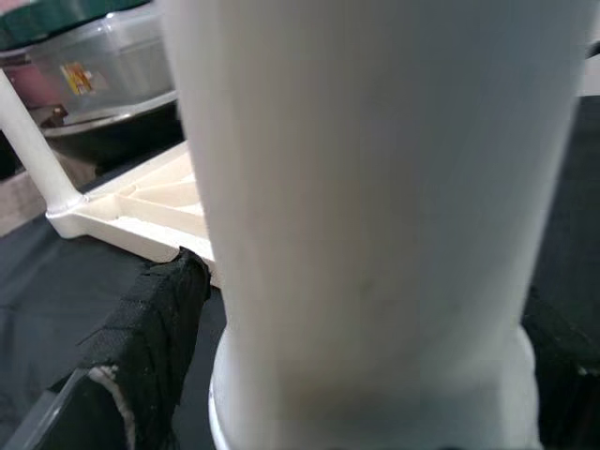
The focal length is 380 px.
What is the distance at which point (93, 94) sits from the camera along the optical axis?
0.679 metres

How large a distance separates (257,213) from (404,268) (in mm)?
25

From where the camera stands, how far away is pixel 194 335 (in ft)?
0.294

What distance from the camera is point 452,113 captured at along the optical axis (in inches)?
2.07

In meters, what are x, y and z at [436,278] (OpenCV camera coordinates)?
(0.022, 0.009, 0.062)

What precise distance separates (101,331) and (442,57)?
6.8 cm

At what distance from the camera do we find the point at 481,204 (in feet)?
0.201

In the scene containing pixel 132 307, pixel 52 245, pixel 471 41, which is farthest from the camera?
pixel 52 245

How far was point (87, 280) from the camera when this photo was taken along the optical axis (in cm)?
40.0

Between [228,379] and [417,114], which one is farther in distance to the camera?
[228,379]

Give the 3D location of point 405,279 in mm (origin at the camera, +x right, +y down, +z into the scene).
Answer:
(17, 9, 61)

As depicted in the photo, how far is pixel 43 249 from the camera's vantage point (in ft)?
1.595

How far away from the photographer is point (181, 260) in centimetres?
9.3

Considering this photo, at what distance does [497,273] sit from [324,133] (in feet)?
0.141

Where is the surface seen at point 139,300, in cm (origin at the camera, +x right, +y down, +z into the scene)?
(-3.1, 1.4, 7.4)

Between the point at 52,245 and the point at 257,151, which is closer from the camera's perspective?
the point at 257,151

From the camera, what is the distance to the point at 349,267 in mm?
59

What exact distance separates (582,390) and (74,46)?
2.534 feet

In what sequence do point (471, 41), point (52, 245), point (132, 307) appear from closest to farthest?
point (471, 41) → point (132, 307) → point (52, 245)

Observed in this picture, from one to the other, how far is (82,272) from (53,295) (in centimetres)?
3.6

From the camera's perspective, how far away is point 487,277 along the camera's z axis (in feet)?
0.223

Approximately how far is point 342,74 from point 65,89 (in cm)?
82.9
